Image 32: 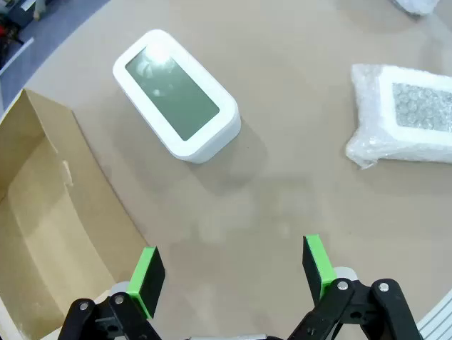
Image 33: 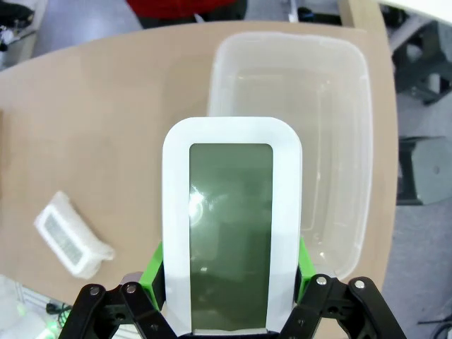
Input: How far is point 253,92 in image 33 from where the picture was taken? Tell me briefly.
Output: Looks like 41.2 cm.
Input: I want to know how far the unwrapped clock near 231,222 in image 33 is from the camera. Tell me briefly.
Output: About 10.9 cm from the camera.
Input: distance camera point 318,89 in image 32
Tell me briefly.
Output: Looks like 24.7 cm.
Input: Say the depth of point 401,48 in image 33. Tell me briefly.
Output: Looks like 106.1 cm.
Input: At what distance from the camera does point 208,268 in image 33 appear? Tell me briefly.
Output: About 10.9 cm.
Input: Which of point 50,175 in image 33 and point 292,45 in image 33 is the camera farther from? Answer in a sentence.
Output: The farther one is point 50,175 in image 33.
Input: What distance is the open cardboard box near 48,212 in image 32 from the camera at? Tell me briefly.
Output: Estimated at 28.2 cm.
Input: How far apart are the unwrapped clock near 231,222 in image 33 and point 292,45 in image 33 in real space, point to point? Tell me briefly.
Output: Around 29.6 cm.
